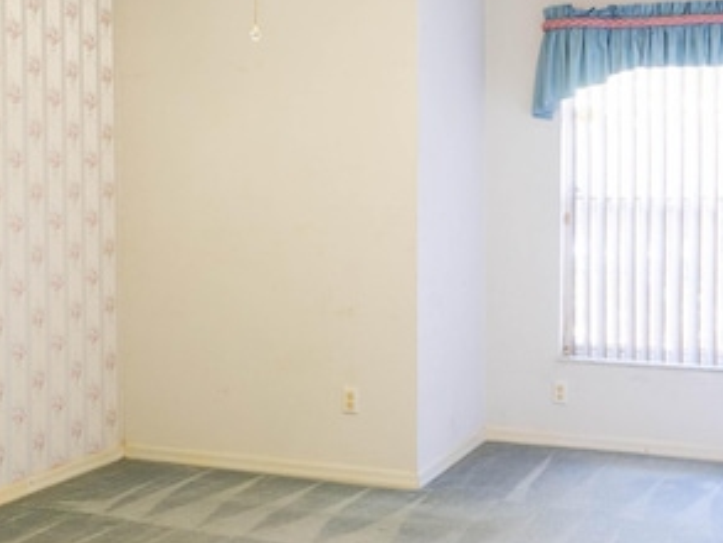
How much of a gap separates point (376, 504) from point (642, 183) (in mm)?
2178

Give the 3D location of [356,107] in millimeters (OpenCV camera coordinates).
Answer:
(-27, -710, 6004)

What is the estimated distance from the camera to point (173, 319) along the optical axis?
6.39m

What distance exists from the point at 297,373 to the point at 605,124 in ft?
6.46

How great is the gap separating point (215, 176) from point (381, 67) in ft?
3.03

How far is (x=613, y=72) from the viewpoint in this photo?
670cm

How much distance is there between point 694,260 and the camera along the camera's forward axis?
6.67 meters

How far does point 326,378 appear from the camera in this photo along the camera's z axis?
6.16 metres

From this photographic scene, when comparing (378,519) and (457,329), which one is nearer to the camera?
(378,519)

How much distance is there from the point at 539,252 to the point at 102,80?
2.31 metres

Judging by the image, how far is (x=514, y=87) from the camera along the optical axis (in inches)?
272

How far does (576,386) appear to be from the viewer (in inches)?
271

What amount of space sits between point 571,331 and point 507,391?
1.43 ft

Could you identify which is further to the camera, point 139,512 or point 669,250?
point 669,250

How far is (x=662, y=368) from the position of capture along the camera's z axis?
6.73 metres

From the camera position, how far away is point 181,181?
20.8 ft

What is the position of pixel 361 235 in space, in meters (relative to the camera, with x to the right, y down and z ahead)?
(0.00, -0.16, 6.05)

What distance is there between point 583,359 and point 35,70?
3.01m

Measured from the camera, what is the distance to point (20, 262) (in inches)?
224

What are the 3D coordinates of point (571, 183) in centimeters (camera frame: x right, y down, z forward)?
(102, -42, 690)

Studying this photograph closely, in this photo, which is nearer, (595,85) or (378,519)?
(378,519)
